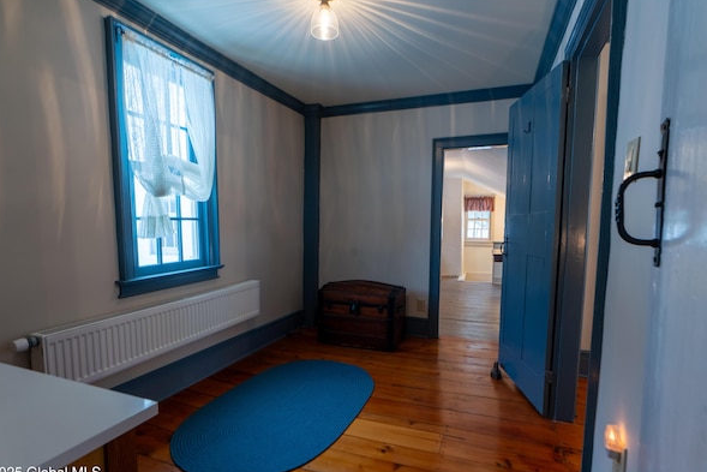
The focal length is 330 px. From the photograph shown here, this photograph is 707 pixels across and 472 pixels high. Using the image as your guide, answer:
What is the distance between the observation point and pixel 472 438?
5.79 feet

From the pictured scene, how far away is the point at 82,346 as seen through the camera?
5.35ft

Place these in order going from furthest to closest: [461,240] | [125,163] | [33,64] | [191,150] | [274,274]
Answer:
[461,240] > [274,274] > [191,150] > [125,163] > [33,64]

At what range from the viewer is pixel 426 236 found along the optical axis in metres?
3.32

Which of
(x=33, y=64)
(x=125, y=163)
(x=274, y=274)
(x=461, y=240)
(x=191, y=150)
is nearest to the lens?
(x=33, y=64)

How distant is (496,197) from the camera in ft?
29.6

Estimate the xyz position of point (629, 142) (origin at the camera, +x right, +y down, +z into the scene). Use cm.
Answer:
(83, -28, 97)

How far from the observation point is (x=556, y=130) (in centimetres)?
182

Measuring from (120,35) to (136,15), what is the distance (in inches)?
7.5

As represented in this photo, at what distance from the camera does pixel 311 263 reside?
3.67 meters

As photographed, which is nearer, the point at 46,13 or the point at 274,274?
the point at 46,13

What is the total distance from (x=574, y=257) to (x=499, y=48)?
59.7 inches

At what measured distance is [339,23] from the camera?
204 centimetres

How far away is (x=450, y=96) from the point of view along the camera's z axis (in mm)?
3145

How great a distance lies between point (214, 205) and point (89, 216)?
827mm

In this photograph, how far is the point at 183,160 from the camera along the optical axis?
2169 mm

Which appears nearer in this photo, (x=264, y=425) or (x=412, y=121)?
(x=264, y=425)

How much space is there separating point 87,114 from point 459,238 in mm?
6914

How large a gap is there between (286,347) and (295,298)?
62 centimetres

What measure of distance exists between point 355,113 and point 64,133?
246 centimetres

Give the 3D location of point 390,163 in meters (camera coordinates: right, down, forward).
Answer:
(0.39, -0.74, 3.42)

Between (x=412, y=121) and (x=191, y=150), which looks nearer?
(x=191, y=150)

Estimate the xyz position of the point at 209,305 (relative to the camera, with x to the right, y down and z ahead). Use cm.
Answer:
(-101, 49, 236)
